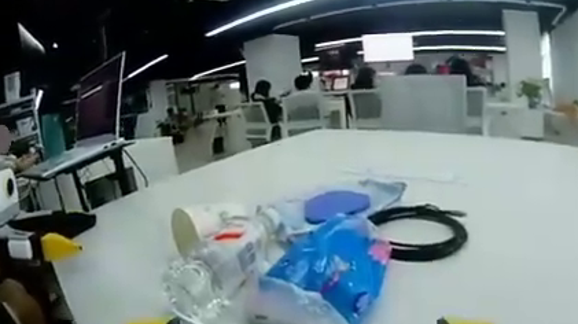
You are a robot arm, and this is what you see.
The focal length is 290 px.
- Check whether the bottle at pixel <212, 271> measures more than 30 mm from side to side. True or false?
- True
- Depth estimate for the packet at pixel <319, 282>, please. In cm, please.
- 20.8 cm
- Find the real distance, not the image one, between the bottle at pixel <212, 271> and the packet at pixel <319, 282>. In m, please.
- 0.104 m
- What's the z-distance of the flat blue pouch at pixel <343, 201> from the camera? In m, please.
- 0.443 m
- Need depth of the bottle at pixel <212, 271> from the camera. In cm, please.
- 24.9 cm
